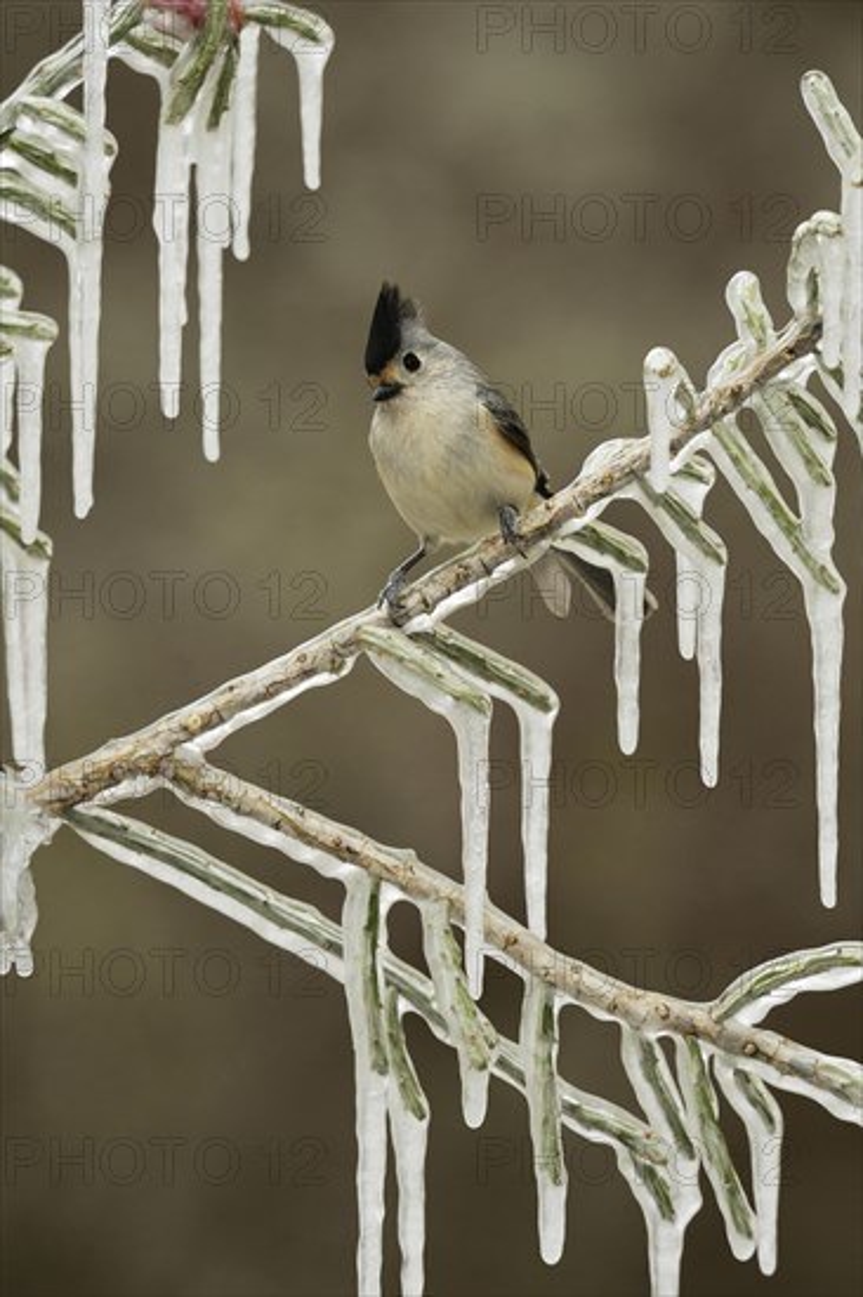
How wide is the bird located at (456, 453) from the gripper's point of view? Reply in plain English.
A gripper closing on the bird located at (456, 453) needs an opening of about 5.8 cm.
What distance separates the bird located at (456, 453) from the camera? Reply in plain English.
The z-distance from the camera to the bird located at (456, 453) is 123.3 cm.
